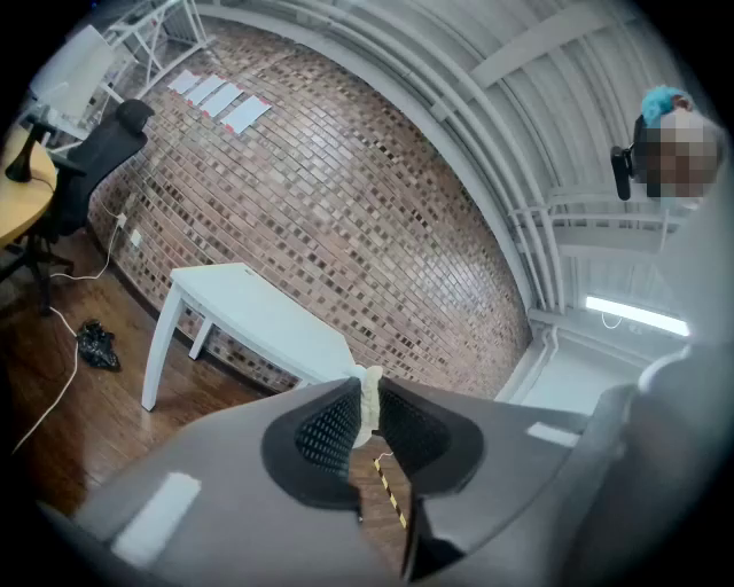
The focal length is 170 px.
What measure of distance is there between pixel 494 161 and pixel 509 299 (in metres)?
1.621

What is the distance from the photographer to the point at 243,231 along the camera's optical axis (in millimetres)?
873

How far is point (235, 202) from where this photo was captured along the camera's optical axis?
2.696 ft

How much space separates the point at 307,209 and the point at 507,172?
1663mm

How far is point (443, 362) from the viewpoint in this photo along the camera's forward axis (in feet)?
5.221

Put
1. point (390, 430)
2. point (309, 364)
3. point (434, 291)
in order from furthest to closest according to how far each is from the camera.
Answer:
point (434, 291) > point (309, 364) > point (390, 430)

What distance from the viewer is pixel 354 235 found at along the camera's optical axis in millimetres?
1095

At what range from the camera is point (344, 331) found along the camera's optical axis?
3.910 feet

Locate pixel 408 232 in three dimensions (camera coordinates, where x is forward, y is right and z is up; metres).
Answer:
(1.211, 0.314, 0.444)

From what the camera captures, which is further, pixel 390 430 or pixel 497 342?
pixel 497 342

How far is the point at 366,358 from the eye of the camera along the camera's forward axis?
1.287m

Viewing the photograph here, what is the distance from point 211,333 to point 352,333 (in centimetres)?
97.2

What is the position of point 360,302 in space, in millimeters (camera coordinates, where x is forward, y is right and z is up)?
(1190, -37, -66)

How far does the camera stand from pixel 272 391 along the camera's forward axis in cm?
109.6

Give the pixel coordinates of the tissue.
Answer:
(369, 398)

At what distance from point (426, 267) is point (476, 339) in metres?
1.139

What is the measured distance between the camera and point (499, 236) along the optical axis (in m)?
1.563

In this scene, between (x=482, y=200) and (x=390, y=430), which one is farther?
(x=482, y=200)
